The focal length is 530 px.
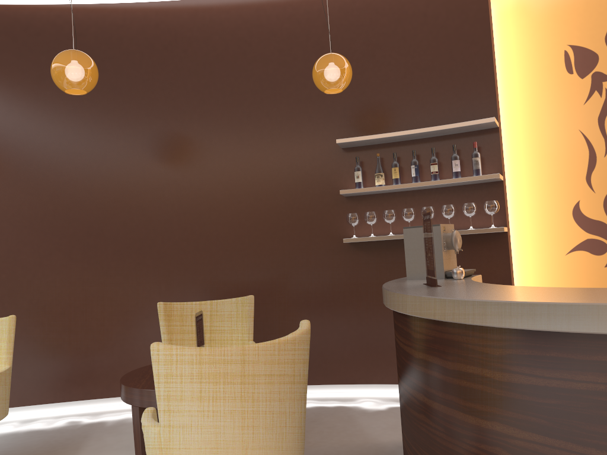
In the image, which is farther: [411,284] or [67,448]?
[67,448]

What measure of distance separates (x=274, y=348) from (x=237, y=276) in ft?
9.43

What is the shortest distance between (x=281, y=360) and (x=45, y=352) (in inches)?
140

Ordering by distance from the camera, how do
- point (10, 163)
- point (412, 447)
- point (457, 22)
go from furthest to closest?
point (10, 163)
point (457, 22)
point (412, 447)

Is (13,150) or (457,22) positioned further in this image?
(13,150)

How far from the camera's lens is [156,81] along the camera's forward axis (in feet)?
16.4

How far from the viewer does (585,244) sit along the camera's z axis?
4663 millimetres

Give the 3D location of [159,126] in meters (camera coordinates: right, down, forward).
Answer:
(-1.36, -0.96, 4.97)

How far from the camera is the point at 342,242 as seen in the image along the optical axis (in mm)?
4786

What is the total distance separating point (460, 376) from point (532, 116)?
3531 millimetres

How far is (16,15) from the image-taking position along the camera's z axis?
4.90m

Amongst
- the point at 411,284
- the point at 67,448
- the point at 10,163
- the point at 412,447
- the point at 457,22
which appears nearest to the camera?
the point at 412,447

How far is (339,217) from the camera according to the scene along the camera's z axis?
4.80m

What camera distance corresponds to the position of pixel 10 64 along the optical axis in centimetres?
487

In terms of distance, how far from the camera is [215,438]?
2.00m

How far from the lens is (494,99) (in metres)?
4.36

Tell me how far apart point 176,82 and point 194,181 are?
3.15ft

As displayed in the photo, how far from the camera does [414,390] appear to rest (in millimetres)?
2558

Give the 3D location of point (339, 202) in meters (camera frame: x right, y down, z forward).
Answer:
(0.33, -0.22, 4.80)

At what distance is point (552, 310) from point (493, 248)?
8.72ft

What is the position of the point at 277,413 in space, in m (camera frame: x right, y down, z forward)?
(-0.10, 0.74, 2.09)

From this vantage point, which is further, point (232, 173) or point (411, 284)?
point (232, 173)

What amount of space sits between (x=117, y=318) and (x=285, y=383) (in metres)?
3.21
